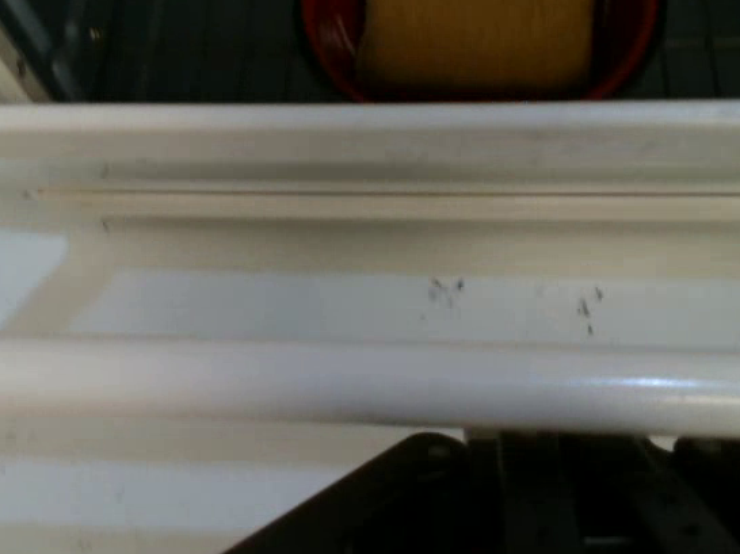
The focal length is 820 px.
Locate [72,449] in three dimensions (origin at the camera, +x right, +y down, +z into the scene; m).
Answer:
(-0.140, 0.081, 0.394)

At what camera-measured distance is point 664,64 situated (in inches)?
16.75

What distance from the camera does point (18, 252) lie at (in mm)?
431

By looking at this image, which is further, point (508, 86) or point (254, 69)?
point (254, 69)

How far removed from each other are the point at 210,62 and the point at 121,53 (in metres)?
0.047

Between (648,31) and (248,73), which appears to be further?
(248,73)

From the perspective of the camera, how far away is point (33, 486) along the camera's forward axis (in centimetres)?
38.9

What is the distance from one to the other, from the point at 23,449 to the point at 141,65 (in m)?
0.208

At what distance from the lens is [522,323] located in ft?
1.311

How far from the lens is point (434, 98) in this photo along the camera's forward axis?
37.7 cm

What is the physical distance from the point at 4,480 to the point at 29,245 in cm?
11.8

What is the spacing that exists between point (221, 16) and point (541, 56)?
19.3 centimetres

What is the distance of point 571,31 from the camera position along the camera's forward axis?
0.363 metres

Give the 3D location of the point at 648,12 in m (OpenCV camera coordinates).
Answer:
(0.113, -0.108, 0.332)

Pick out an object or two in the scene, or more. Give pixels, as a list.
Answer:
- handle (385, 381)

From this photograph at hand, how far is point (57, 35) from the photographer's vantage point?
0.392m

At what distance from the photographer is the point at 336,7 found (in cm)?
36.9
